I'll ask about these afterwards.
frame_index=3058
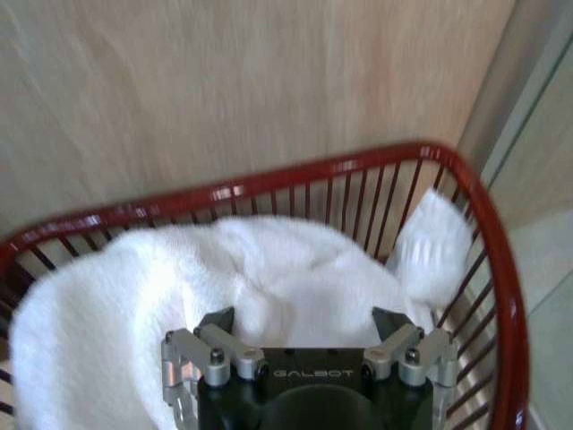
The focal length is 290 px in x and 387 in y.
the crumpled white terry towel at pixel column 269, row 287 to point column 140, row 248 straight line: 4.1 inches
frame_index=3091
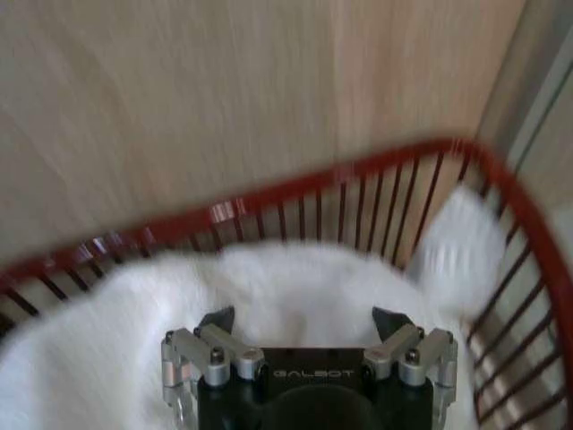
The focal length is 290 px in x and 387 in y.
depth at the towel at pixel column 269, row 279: 8.5 inches
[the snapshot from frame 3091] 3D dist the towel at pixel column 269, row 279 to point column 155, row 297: 3.1 inches
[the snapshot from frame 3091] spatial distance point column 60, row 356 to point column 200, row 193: 4.8 inches
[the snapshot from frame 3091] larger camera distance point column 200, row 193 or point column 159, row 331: point column 200, row 193
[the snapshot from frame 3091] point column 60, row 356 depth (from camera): 6.9 inches
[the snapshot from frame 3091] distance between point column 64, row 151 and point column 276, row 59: 5.8 inches
